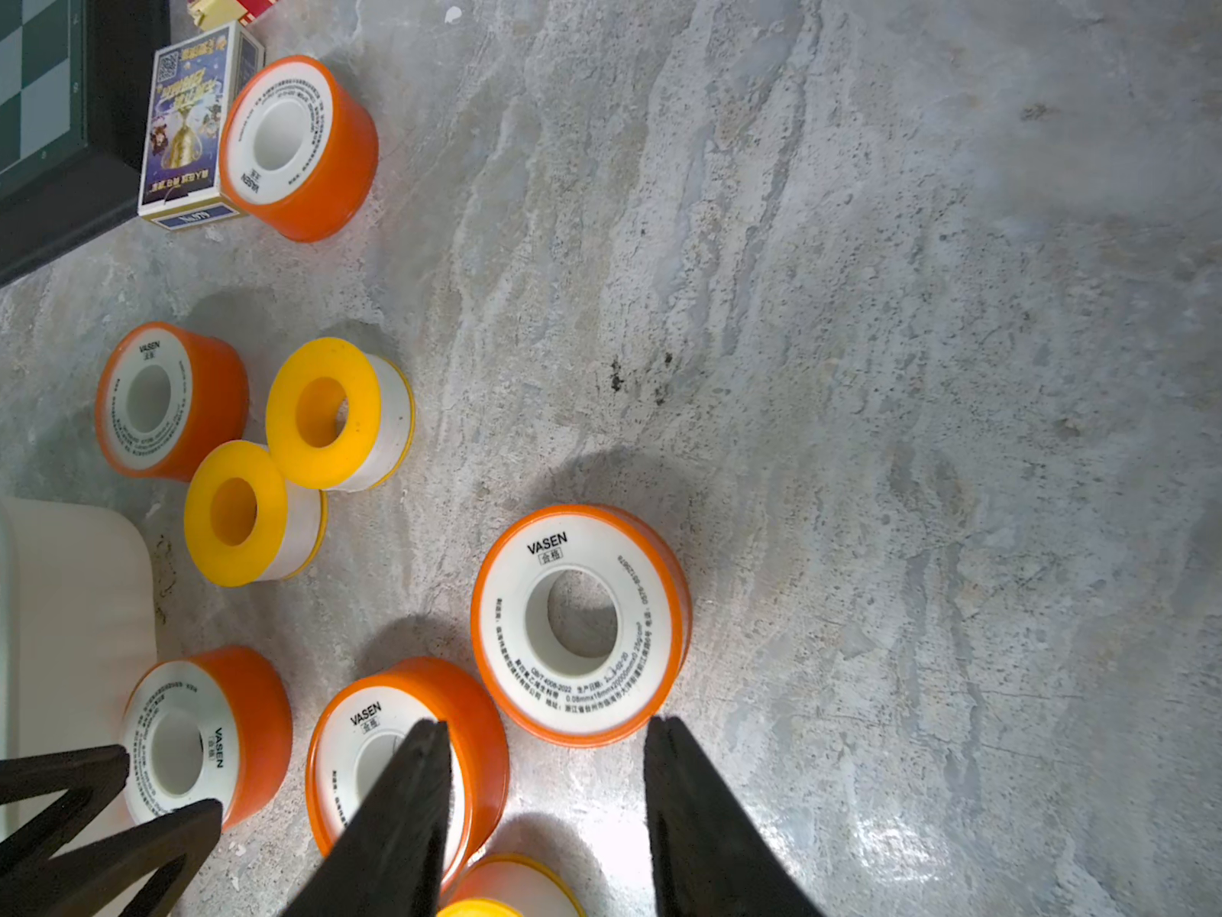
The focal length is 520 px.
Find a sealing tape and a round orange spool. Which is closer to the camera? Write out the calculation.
Sealing tape: at (580, 701), depth: about 15.6 cm
Round orange spool: at (299, 141), depth: about 23.1 cm
Comparison: 15.6 < 23.1
Answer: sealing tape
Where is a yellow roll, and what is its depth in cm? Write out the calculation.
Position in the image: (253, 520)
Opposite edges: (192, 479), (304, 567)
Size in the image = sqrt((304 - 192)^2 + (567 - 479)^2) = 142 px
Real size: about 6.0 cm
Depth = focal length * real size / size in the image = 520 * 6.0 / 142 = 22.0 cm
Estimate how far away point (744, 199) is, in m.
0.178
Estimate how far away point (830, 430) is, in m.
0.162
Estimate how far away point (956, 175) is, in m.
0.158
